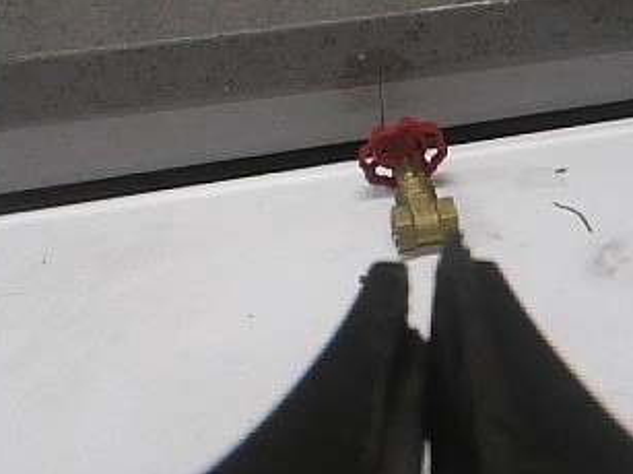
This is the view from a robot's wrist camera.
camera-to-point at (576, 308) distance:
497 millimeters
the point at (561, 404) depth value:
88 millimeters
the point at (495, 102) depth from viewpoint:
616 millimeters
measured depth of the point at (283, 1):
591 millimeters
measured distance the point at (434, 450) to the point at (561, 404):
25 millimeters
